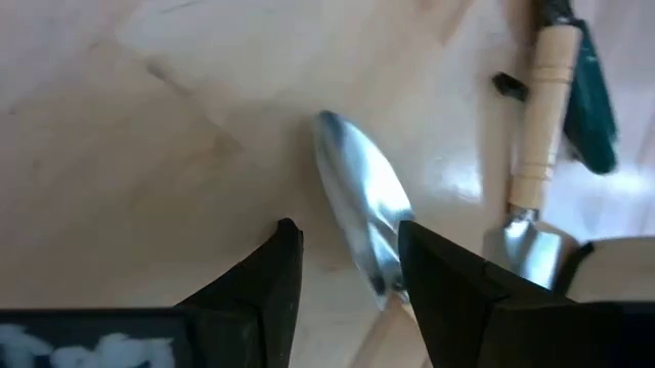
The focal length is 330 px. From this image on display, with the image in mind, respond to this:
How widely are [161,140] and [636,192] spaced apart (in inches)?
15.54

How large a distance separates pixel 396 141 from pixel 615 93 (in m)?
0.238

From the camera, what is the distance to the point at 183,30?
91 millimetres

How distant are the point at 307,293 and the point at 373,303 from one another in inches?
1.29

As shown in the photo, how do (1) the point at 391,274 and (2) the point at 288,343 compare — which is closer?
(2) the point at 288,343

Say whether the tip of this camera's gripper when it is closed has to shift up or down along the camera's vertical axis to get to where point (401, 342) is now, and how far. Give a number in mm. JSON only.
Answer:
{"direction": "down", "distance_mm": 55}

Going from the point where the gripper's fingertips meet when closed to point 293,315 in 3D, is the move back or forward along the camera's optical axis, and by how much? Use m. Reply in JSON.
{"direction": "back", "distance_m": 0.018}

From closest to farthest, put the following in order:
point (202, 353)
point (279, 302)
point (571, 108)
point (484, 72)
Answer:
point (202, 353), point (279, 302), point (484, 72), point (571, 108)

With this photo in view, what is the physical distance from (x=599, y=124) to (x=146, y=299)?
0.245 m

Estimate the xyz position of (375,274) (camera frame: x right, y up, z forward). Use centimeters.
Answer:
(1.7, -3.3, 11.8)

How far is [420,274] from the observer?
8.8 cm

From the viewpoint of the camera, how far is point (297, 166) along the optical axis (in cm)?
11.4

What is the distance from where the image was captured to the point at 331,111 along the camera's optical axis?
0.376 ft

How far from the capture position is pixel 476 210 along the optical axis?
0.561 ft

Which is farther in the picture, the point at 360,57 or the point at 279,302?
the point at 360,57

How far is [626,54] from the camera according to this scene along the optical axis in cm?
26.2

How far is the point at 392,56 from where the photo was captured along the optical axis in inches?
5.20

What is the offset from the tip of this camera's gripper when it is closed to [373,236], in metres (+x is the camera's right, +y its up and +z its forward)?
(0.005, 0.000, 0.004)

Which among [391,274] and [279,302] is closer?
[279,302]

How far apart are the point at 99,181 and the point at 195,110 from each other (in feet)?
0.102

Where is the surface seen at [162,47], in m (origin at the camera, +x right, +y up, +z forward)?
(-0.044, 0.036, 0.089)

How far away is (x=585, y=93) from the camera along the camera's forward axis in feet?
0.617

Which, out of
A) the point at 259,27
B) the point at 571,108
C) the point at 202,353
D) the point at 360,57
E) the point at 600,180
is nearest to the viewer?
the point at 202,353

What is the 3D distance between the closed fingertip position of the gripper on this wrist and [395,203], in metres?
0.021

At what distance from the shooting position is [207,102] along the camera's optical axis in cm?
9.7

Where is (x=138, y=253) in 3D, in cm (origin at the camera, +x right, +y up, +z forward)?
(-5.2, -2.0, 9.1)
